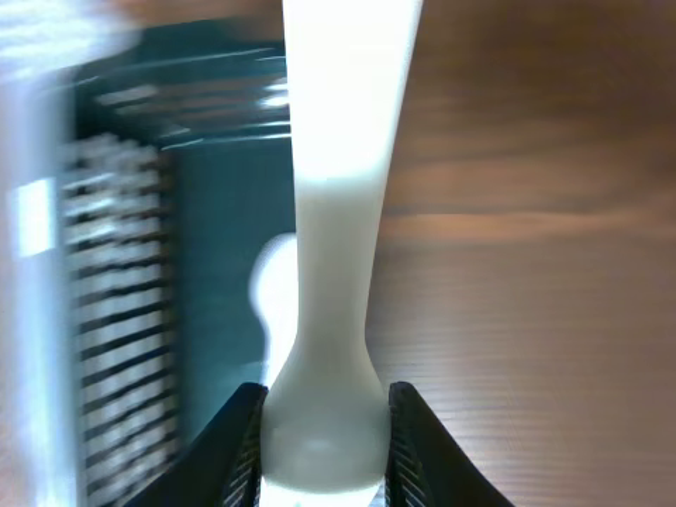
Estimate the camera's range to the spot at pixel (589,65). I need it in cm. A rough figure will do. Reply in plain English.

The distance between the lens and the spot at pixel (589,65) is 23 cm.

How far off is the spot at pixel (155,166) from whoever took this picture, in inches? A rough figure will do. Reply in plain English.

From the lens, the spot at pixel (155,166) is about 10 in away.

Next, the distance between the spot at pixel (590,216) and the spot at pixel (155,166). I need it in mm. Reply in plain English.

The real-world distance between the spot at pixel (590,216) and the spot at pixel (155,166) is approximately 231 mm.

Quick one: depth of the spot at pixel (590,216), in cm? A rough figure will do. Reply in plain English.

Seen from the camera, the spot at pixel (590,216) lies at a depth of 24 cm.

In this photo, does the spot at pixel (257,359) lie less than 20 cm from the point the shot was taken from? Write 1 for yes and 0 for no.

0

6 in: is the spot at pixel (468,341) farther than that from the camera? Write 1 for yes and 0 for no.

1

